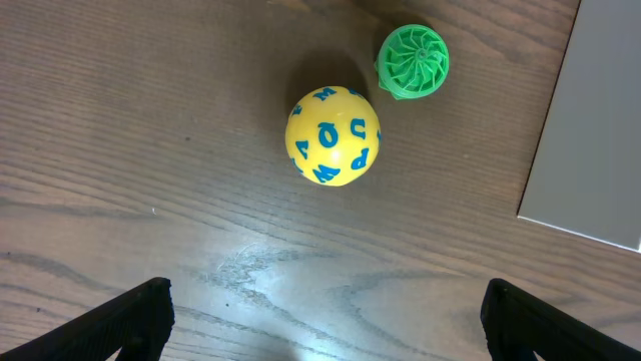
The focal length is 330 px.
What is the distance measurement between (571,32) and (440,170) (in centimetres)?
15.5

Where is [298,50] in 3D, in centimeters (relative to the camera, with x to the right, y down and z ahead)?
(-1.9, -10.1, 25.0)

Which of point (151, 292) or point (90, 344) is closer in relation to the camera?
point (90, 344)

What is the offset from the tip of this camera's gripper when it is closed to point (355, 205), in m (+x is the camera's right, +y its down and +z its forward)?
(0.027, -0.015, 0.168)

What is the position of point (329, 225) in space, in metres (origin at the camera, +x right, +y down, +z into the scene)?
(0.005, 0.035, 0.263)

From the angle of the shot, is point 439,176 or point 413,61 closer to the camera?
point 413,61

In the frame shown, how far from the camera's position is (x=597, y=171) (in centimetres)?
27.0

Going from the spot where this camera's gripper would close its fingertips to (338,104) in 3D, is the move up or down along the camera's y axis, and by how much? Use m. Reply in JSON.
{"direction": "up", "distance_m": 0.080}

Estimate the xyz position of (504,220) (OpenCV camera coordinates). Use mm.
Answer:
(152, 33, 272)

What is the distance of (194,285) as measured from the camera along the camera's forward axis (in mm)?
259

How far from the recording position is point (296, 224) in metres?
0.26

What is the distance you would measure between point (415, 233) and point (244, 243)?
0.455ft

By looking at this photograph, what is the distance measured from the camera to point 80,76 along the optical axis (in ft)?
0.79

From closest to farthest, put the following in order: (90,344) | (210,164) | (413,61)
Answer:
(90,344), (413,61), (210,164)

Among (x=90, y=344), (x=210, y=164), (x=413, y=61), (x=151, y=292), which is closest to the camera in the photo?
(x=90, y=344)

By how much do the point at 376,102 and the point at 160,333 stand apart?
0.22m

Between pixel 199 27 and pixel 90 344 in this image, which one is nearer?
pixel 90 344

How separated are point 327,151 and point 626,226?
0.28 m

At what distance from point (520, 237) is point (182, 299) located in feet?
0.93

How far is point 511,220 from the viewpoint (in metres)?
0.27

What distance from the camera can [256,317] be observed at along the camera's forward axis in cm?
26.5

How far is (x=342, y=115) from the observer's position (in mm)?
194

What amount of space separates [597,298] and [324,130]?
29.0 centimetres

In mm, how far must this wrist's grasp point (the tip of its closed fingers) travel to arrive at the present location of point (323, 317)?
190

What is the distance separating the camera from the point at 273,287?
0.26 metres

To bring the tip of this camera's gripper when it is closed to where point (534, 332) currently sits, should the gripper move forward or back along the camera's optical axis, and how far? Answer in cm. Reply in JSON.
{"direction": "back", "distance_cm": 2.3}

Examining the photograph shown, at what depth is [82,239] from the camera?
0.25m
